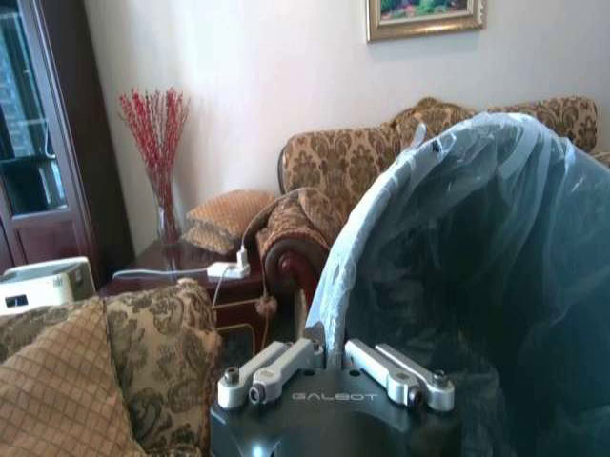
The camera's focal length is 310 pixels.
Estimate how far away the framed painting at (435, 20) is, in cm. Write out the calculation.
Real size ≈ 79.0 cm
Endpoints: (367, 20), (482, 20)
Apparent size = 482 - 367 = 115 px
Depth = focal length × real size / apparent size = 310 × 79.0 / 115 = 213.0 cm
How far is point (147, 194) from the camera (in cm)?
216.3
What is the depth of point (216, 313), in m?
1.462
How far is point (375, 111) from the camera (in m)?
2.148
